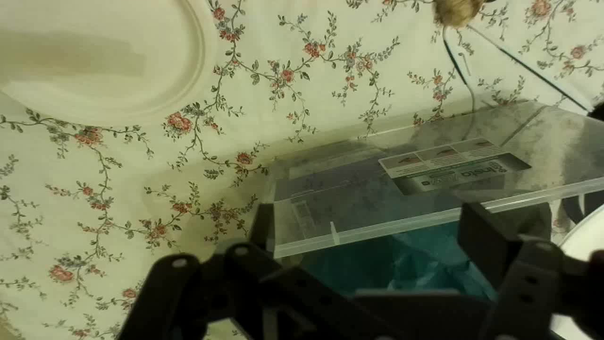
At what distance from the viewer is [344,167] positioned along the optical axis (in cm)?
50.7

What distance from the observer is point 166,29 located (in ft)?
1.360

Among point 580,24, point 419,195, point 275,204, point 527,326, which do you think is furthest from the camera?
point 580,24

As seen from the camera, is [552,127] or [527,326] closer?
[527,326]

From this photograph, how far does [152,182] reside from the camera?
53.4cm

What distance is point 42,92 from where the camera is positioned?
0.420 metres

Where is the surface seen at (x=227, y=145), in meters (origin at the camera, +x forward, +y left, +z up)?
(0.540, 0.120, 0.042)

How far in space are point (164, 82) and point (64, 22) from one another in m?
0.122

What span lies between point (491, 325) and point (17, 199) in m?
0.622

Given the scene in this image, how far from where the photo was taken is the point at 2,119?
45.1 cm

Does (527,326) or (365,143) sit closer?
(527,326)

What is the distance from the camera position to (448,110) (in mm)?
579

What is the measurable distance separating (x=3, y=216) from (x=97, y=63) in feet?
0.929

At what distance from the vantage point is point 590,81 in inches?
23.59

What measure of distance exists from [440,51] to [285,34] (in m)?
0.237

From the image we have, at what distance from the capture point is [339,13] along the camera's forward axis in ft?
1.556

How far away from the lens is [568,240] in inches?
15.23

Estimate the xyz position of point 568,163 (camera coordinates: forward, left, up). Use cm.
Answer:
(38.4, -29.4, 1.0)

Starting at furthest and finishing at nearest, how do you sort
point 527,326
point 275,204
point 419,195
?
point 275,204, point 419,195, point 527,326

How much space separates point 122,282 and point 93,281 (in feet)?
0.147

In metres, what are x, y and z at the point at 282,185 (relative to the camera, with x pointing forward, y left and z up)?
(0.511, 0.032, -0.020)

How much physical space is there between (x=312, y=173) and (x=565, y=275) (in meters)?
0.415
